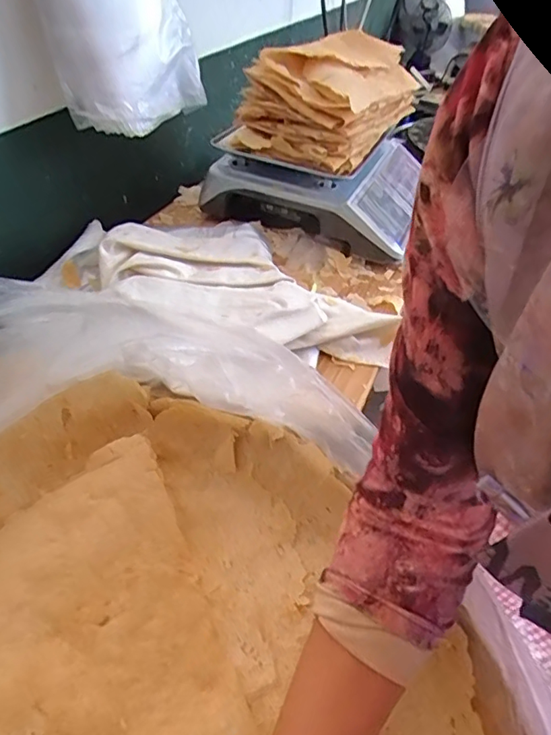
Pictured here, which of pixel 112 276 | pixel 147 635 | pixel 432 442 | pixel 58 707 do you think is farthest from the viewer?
pixel 112 276

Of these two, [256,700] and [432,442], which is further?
[256,700]

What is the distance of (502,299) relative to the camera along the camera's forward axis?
0.24 metres

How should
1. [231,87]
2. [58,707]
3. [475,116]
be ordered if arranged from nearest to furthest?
[475,116] → [58,707] → [231,87]

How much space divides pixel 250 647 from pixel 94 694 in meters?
0.12

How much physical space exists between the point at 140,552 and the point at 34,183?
550 millimetres

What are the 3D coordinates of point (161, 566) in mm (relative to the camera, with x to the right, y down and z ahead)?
(-100, 173, 460)

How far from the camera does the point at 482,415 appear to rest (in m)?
0.27

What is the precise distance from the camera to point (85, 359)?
416 millimetres

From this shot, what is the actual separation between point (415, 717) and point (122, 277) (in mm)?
551

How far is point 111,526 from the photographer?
45.7cm

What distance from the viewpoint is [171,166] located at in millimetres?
1031

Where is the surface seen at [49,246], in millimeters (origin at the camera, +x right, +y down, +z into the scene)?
(-364, -195, 851)

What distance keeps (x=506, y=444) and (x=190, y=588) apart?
31.3 cm

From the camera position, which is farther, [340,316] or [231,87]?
[231,87]

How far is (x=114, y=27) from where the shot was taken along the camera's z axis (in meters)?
0.61

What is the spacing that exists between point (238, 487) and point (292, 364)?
5.29 inches

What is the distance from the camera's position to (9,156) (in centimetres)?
66.8

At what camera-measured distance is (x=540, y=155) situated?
0.678ft

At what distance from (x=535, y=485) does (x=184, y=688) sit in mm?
313

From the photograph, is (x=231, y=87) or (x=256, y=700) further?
(x=231, y=87)

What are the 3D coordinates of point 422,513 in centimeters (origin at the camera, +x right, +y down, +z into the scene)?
(9.4, 9.4, 33.9)

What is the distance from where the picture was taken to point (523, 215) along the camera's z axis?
0.22m
